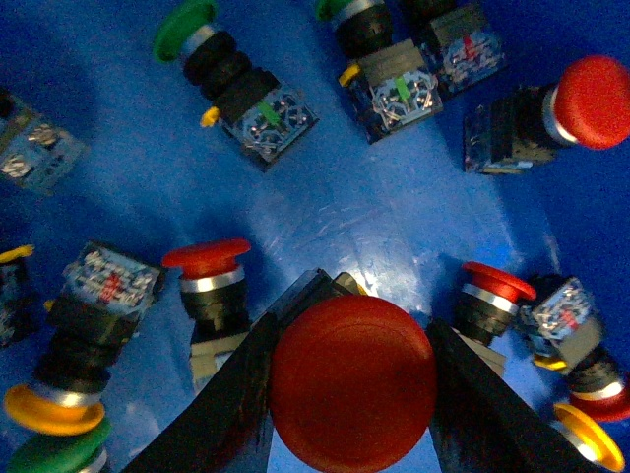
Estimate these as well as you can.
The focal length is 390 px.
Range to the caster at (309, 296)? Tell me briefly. I can't find the caster in this picture.
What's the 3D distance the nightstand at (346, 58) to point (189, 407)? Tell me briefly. I can't see the nightstand here.
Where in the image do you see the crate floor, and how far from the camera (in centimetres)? (394, 228), 21.9 cm
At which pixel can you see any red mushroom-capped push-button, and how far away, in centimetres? (352, 379), 8.1 cm
